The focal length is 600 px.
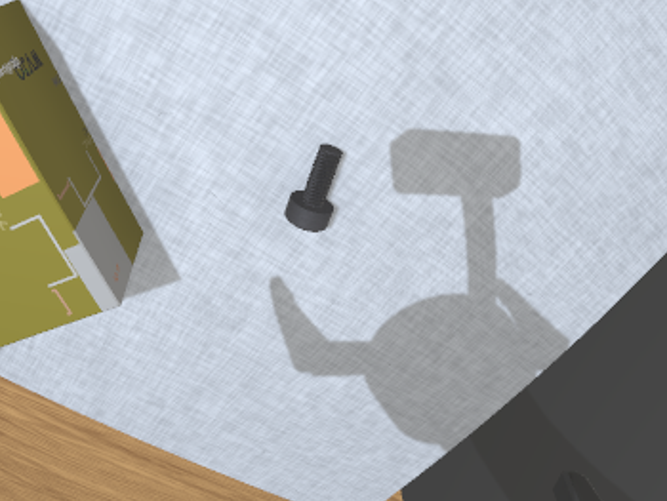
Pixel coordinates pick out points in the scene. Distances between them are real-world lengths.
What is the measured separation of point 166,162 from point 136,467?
1.690 meters

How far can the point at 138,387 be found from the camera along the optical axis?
0.365m

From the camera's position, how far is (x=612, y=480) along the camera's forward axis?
0.384 meters

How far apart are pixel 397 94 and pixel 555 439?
315 millimetres

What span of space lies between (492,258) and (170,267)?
0.183 metres

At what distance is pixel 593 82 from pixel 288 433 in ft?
0.962

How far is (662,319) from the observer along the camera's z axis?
421 millimetres

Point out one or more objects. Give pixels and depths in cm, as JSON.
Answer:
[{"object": "bolt", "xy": [311, 200], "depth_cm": 29.3}]

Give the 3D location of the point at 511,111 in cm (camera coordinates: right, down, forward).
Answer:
(9.2, -7.2, 29.6)

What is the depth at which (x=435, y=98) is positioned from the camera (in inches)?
11.37

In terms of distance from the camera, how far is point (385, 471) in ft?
1.421

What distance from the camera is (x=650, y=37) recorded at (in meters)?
0.280

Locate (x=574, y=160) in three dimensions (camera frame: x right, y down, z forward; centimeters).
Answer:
(13.3, -5.1, 31.4)

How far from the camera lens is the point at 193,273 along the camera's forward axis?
1.068 ft

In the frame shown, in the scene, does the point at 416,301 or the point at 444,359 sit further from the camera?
the point at 444,359

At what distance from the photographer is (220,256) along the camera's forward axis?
32.2cm
